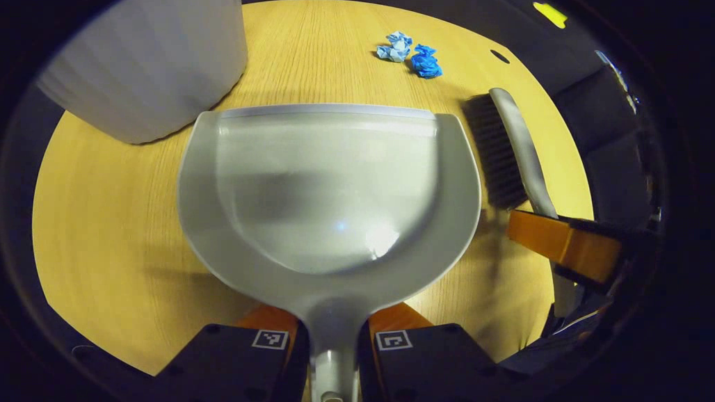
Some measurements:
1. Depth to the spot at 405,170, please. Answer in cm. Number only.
15.8
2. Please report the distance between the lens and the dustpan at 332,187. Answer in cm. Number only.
14.9
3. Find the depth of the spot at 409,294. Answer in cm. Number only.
10.8
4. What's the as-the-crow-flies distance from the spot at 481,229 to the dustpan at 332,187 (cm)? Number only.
13.9
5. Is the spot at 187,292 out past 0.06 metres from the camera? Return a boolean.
True
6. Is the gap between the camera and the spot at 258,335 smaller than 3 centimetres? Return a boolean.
False
